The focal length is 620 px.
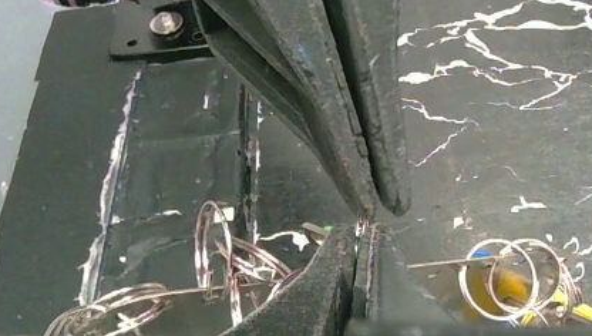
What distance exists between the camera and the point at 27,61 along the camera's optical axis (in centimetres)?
40.2

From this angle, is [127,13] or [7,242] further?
[127,13]

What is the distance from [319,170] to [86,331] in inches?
5.06

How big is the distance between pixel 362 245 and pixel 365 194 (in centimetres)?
3.3

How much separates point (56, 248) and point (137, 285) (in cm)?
4.7

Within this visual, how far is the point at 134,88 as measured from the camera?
373 mm

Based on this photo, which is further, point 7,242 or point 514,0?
point 514,0

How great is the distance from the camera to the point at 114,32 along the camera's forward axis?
401 millimetres

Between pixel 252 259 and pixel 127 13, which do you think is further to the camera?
pixel 127 13

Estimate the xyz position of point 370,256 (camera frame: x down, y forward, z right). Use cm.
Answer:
(1.7, 11.6, 1.4)

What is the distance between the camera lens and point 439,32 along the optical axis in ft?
1.200

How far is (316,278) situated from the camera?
0.346ft

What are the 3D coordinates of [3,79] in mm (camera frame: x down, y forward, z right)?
(-53, 395, -171)

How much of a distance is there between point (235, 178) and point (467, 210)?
119mm

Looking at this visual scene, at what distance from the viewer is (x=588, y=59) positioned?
13.18 inches

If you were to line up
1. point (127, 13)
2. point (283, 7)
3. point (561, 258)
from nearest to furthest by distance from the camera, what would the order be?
point (283, 7) < point (561, 258) < point (127, 13)

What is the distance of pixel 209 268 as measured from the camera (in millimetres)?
297

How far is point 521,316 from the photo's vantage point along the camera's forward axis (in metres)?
0.255

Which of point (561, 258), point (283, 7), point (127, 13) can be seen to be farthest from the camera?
point (127, 13)

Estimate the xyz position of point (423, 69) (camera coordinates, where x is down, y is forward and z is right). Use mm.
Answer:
(-57, 349, 74)

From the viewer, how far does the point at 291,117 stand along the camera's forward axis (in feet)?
0.592

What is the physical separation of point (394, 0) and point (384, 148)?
0.036 metres

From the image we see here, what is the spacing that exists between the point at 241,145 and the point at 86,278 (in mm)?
99
